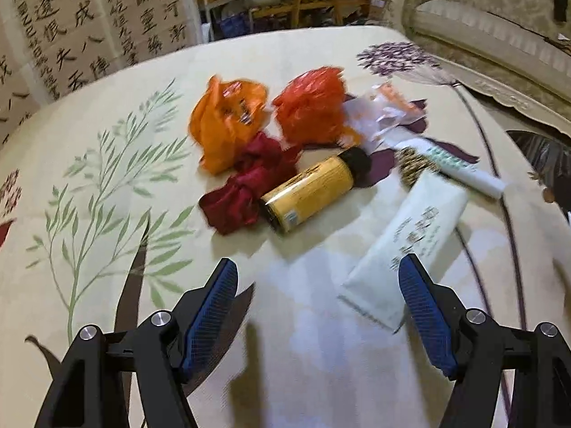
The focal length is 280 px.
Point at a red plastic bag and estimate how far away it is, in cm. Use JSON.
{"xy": [312, 106], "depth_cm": 17.8}
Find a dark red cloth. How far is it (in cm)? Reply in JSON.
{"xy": [246, 191], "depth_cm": 15.1}
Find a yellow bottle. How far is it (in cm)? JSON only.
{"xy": [310, 191], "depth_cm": 14.9}
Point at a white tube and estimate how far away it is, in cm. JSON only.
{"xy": [449, 167], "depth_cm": 17.2}
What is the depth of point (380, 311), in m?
0.126
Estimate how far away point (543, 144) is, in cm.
33.6
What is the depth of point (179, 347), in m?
0.064
